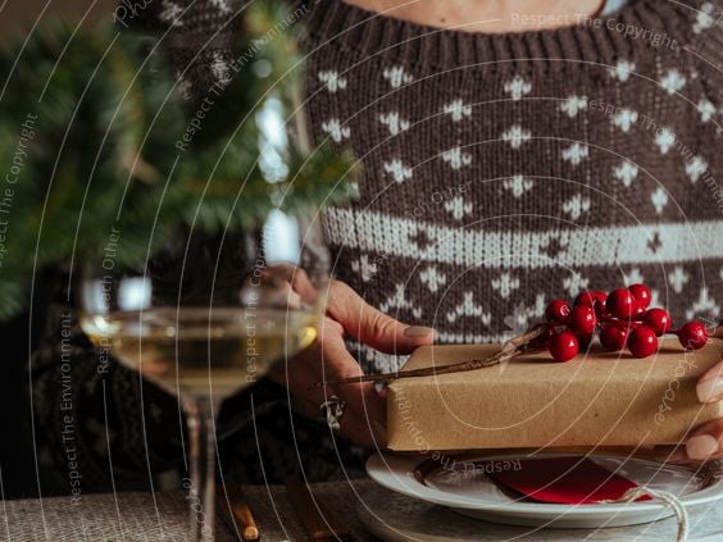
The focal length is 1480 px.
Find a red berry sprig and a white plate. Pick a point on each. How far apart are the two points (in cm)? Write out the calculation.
Red berry sprig: at (614, 323), depth ≈ 80.3 cm
White plate: at (559, 515), depth ≈ 69.9 cm
Difference across the image ≈ 10.0 cm
Depth difference = 80.3 - 69.9 = 10.4 cm
Distance = sqrt(difference across the image^2 + depth difference^2) = sqrt(10.0^2 + 10.4^2) = 14.4 cm
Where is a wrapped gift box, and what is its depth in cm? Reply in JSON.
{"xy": [549, 400], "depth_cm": 73.0}
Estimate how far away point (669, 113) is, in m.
1.16
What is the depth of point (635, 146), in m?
1.15
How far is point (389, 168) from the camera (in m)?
1.12
